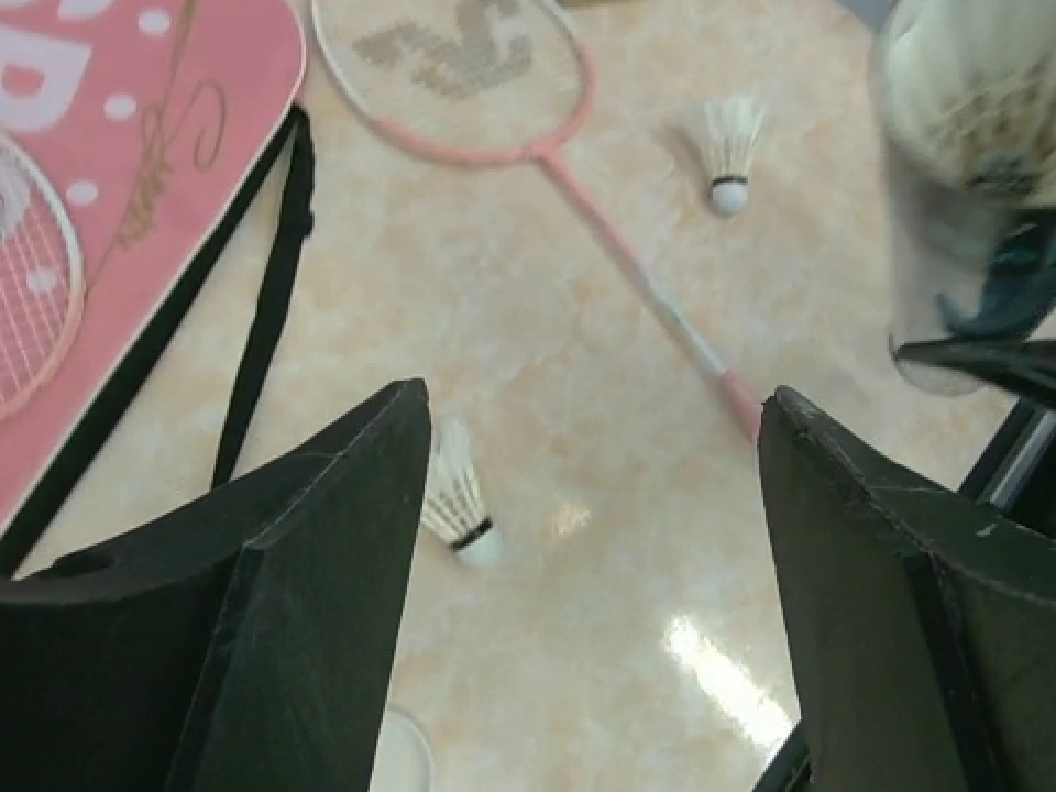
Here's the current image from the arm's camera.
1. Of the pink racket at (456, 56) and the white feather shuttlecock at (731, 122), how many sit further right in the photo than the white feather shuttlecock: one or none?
none
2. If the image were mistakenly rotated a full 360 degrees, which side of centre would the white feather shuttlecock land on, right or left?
right
